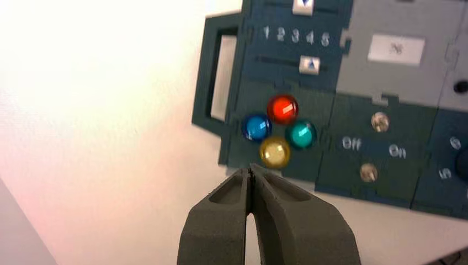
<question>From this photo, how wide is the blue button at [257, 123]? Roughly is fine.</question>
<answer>0.03 metres</answer>
